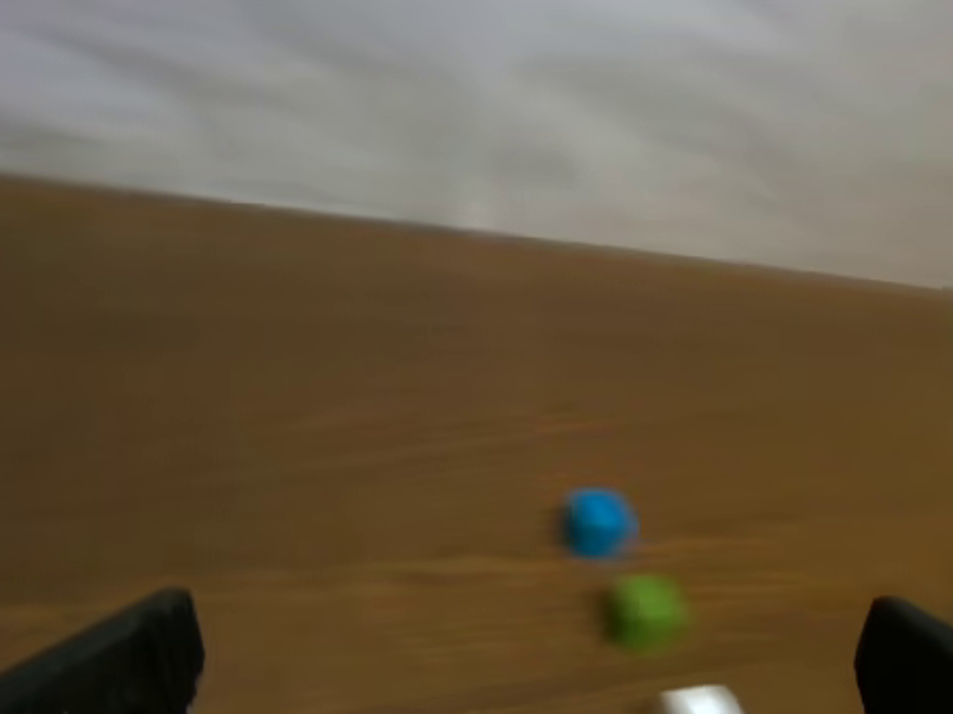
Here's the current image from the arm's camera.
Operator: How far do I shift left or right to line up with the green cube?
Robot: Should be 5.3 cm to the right.
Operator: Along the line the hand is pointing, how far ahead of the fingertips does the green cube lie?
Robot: 18.5 cm more.
